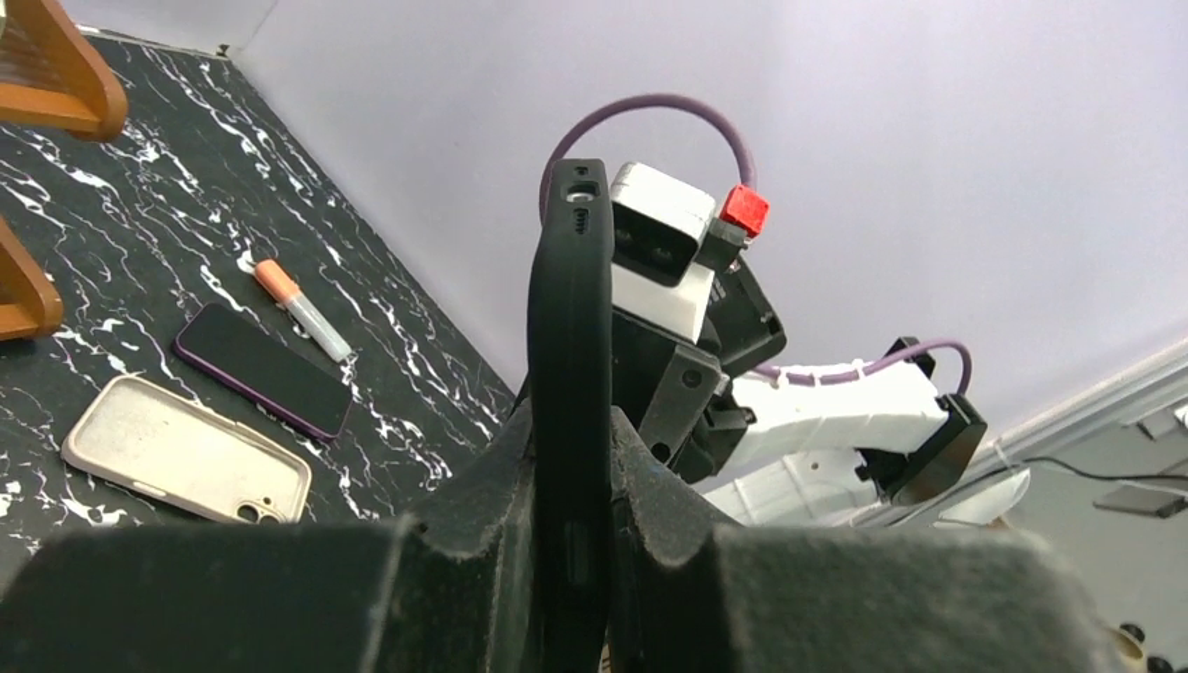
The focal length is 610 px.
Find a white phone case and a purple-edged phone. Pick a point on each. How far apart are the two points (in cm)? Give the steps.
White phone case: pixel (150, 442), depth ~ 39.9 cm
Purple-edged phone: pixel (220, 342), depth ~ 48.7 cm
Offset in the image plane ~ 6.6 cm
Depth offset = 48.7 - 39.9 = 8.8 cm
Total distance = sqrt(offset in the image plane**2 + depth offset**2) = sqrt(6.6**2 + 8.8**2) = 11.0 cm
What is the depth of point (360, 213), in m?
0.80
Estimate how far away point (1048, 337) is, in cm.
70.4
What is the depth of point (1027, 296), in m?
0.70
